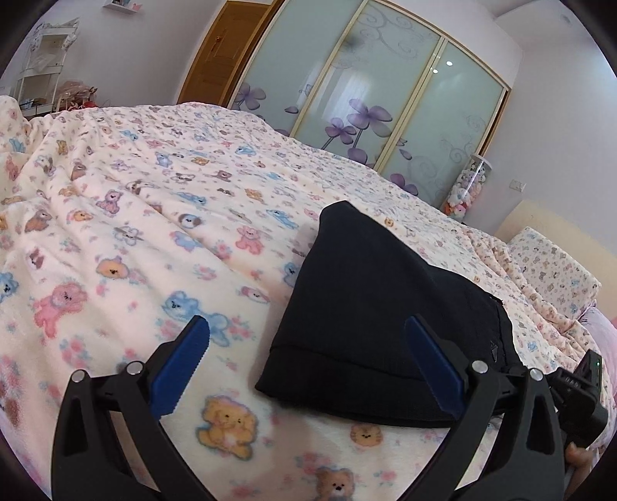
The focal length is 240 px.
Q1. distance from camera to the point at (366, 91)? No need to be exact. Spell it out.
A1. six feet

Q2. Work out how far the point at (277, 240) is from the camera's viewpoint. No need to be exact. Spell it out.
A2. one foot

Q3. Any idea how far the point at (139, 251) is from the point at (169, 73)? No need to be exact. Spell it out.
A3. ten feet

